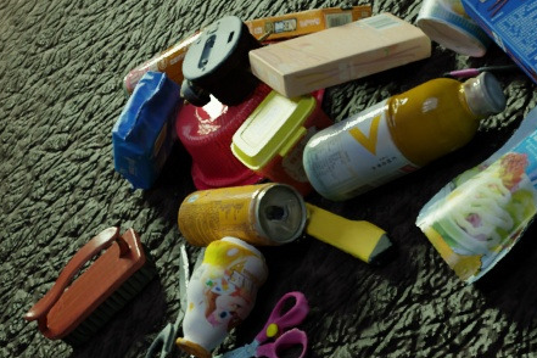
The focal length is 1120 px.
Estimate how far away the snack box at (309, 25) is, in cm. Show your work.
Edges: (250, 33), (372, 12)
Physical span ~ 13.4 cm
Span in the image = sqrt((372 - 250)**2 + (33 - 12)**2) = 124 px
Depth = focal length * physical span / span in the image = 1120 * 13.4 / 124 = 121.0 cm
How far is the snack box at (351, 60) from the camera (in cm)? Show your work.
Edges: (258, 78), (422, 31)
Physical span ~ 16.5 cm
Span in the image = sqrt((422 - 258)**2 + (78 - 31)**2) = 171 px
Depth = focal length * physical span / span in the image = 1120 * 16.5 / 171 = 108.1 cm
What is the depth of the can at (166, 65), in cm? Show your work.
Edges: (123, 79), (200, 33)
Physical span ~ 10.8 cm
Span in the image = sqrt((200 - 123)**2 + (79 - 33)**2) = 90 px
Depth = focal length * physical span / span in the image = 1120 * 10.8 / 90 = 134.4 cm
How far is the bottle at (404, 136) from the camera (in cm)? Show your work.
Edges: (308, 179), (502, 87)
Physical span ~ 18.8 cm
Span in the image = sqrt((502 - 308)**2 + (179 - 87)**2) = 215 px
Depth = focal length * physical span / span in the image = 1120 * 18.8 / 215 = 97.9 cm
